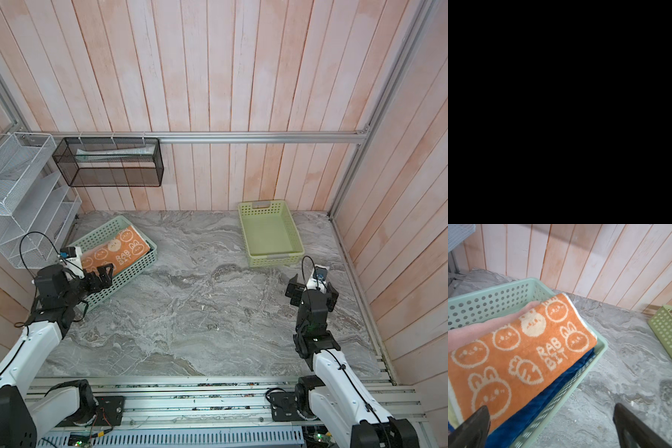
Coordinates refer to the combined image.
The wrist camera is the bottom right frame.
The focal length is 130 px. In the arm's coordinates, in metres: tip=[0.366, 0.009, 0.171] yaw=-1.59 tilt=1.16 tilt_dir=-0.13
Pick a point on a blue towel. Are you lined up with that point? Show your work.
Blue towel: pixel (550, 392)
Where the gripper would land, going straight down: (532, 427)
Gap right in the picture ≈ 0.037 m
Gap up in the picture ≈ 0.061 m
Picture right, in the arm's axes = (cos(yaw), sin(yaw)) = (cos(-1.59), sin(-1.59)) = (-0.019, -1.000)
Picture up, in the arm's axes = (-sin(yaw), cos(yaw)) = (1.000, -0.019)
Move = gap right × picture right + gap up × picture up = 0.037 × (-0.019, -1.000) + 0.061 × (1.000, -0.019) = (0.060, -0.038) m
Target = tip + move = (0.366, 0.009) + (0.060, -0.038) = (0.426, -0.029) m
Length of the move = √(0.060² + (-0.038)²) = 0.071 m
Lined up (within 0.02 m)? 0.071 ≥ 0.02, so no
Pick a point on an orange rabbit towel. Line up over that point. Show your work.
Orange rabbit towel: pixel (520, 350)
Where the gripper would land, going straight down: (532, 427)
Gap right in the picture ≈ -0.031 m
Gap up in the picture ≈ 0.107 m
Picture right, in the arm's axes = (cos(yaw), sin(yaw)) = (cos(-1.59), sin(-1.59)) = (-0.019, -1.000)
Picture up, in the arm's axes = (-sin(yaw), cos(yaw)) = (1.000, -0.019)
Move = gap right × picture right + gap up × picture up = -0.031 × (-0.019, -1.000) + 0.107 × (1.000, -0.019) = (0.108, 0.029) m
Target = tip + move = (0.366, 0.009) + (0.108, 0.029) = (0.474, 0.038) m
Length of the move = √(0.108² + 0.029²) = 0.112 m
Already lined up (within 0.02 m)? 0.112 ≥ 0.02, so no
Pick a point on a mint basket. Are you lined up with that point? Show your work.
Mint basket: pixel (495, 288)
Where the gripper would land, going straight down: (532, 427)
Gap right in the picture ≈ -0.105 m
Gap up in the picture ≈ 0.234 m
Picture right, in the arm's axes = (cos(yaw), sin(yaw)) = (cos(-1.59), sin(-1.59)) = (-0.019, -1.000)
Picture up, in the arm's axes = (-sin(yaw), cos(yaw)) = (1.000, -0.019)
Move = gap right × picture right + gap up × picture up = -0.105 × (-0.019, -1.000) + 0.234 × (1.000, -0.019) = (0.236, 0.101) m
Target = tip + move = (0.366, 0.009) + (0.236, 0.101) = (0.602, 0.110) m
Length of the move = √(0.236² + 0.101²) = 0.257 m
Lined up (within 0.02 m)? 0.257 ≥ 0.02, so no
